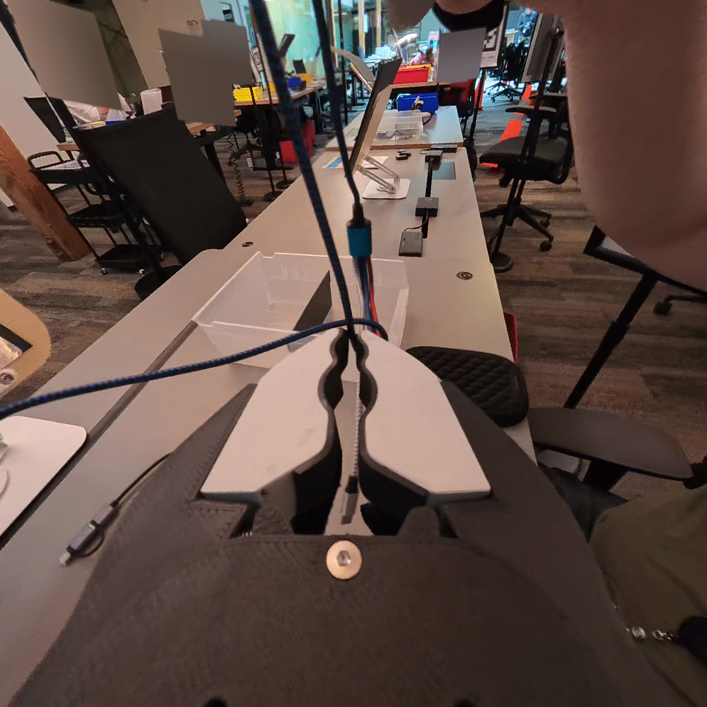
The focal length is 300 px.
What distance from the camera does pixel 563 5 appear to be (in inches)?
5.72

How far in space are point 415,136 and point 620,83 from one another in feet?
6.060

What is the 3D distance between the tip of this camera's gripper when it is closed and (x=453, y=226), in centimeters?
90.0

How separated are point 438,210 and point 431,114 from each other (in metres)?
1.320

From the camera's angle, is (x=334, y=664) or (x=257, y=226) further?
(x=257, y=226)

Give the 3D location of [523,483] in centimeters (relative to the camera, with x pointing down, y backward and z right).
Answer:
(2.9, -6.5, 3.7)

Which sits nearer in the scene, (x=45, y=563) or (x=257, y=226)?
(x=45, y=563)

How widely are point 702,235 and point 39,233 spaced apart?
3.486m

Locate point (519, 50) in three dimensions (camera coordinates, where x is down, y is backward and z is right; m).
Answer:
(-4.855, -4.755, 2.659)

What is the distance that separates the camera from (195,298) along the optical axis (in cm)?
65.4

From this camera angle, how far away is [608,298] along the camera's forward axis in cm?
165.3

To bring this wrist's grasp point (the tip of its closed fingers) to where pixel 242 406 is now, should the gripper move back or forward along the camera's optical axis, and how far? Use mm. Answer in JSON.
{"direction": "back", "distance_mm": 58}

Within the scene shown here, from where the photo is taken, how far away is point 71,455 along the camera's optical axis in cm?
39.5

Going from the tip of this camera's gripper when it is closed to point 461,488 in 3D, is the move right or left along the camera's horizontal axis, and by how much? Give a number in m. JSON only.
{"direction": "right", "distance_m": 0.024}

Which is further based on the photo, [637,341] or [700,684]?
[637,341]

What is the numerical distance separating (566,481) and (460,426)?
0.534m

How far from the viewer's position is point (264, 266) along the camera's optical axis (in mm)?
581

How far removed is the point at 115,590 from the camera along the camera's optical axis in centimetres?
5.0

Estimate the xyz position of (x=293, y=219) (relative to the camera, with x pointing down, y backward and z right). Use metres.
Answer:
(-0.462, -1.022, -0.206)

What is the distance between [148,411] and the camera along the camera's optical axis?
1.458ft

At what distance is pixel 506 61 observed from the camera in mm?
4909

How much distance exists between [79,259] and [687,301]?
410.2 cm

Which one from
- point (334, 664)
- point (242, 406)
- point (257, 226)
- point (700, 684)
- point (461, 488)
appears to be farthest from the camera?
point (257, 226)

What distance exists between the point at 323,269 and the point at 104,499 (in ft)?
1.499

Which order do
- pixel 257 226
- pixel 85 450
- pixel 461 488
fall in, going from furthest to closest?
pixel 257 226 → pixel 85 450 → pixel 461 488

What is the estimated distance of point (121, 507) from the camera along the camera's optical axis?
34.8 cm

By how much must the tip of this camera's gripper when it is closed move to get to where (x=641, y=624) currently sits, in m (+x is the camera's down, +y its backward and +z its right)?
(0.265, -0.136, 0.272)
